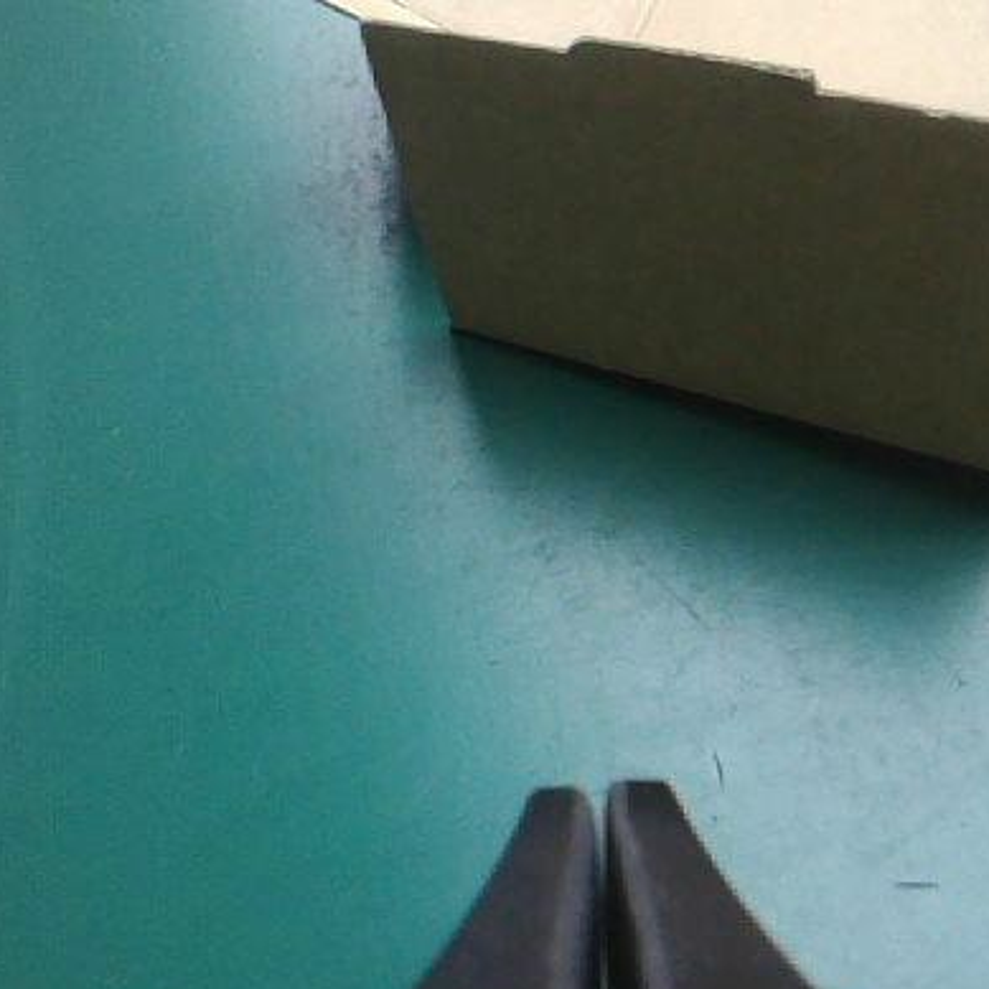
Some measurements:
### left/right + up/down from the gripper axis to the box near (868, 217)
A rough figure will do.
0.06 meters to the right / 0.04 meters up

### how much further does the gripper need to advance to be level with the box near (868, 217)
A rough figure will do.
approximately 0.18 meters

